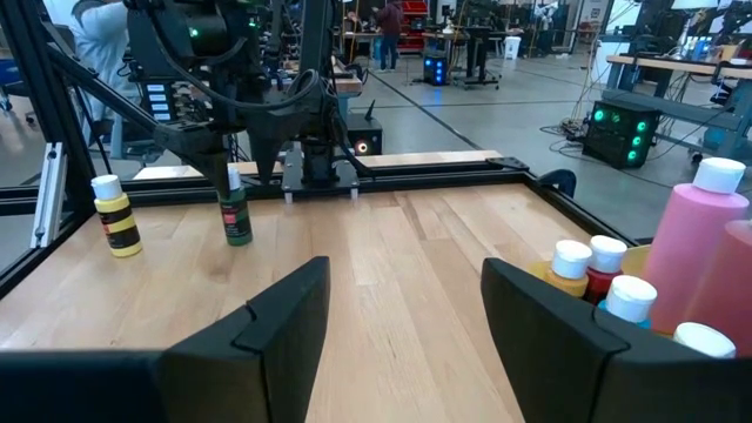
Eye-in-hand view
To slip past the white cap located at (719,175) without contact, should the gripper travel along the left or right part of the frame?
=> left
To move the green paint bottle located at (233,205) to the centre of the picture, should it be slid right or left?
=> right
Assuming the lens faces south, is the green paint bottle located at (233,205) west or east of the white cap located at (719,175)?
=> east
